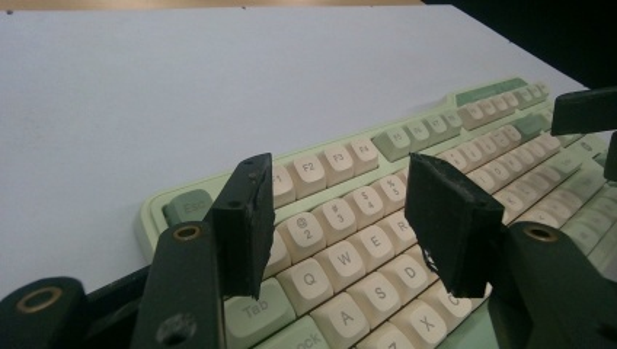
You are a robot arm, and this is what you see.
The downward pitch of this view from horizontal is 46 deg.
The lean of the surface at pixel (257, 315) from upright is 85 deg.
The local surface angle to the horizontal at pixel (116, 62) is 0 deg.
